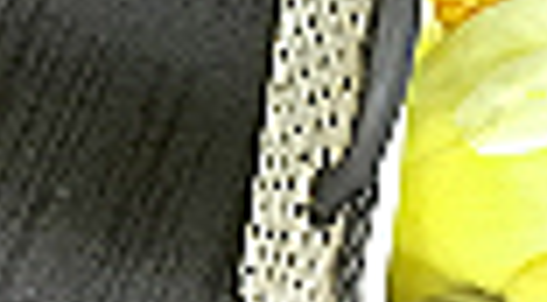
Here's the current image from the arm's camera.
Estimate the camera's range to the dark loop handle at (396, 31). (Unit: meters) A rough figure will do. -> Approx. 0.21 meters
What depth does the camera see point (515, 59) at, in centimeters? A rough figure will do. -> Approx. 27 centimeters
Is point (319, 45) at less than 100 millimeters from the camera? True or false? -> False
